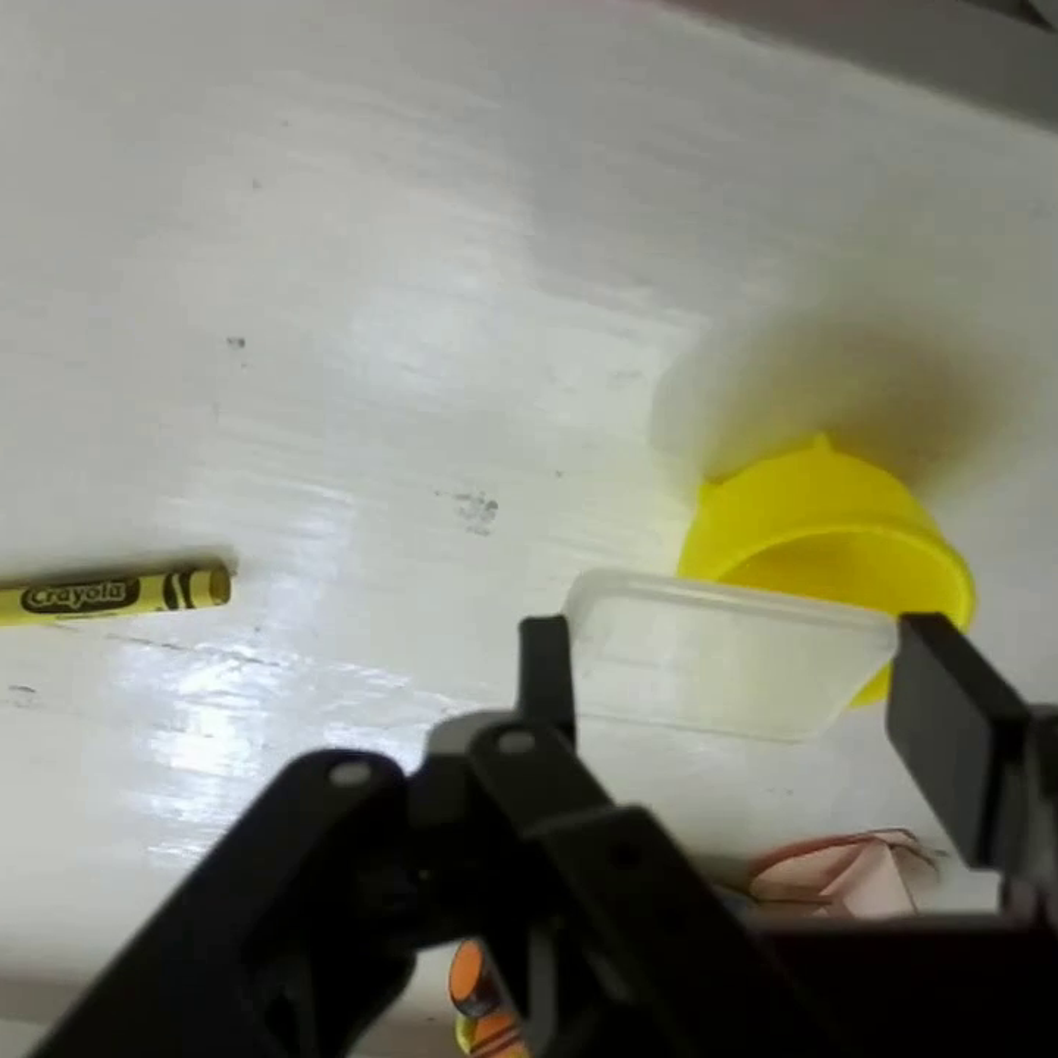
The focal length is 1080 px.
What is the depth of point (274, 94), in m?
0.173
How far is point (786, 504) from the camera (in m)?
0.206
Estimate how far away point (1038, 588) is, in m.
0.258
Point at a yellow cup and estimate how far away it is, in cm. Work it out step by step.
Position in the image: (811, 526)
Endpoints: (701, 496), (945, 542)
Size in the image = √((945 - 701)² + (542 - 496)²) = 248 px
Real size ≈ 4.8 cm
Depth = focal length × real size / size in the image = 1080 × 4.8 / 248 = 20.9 cm
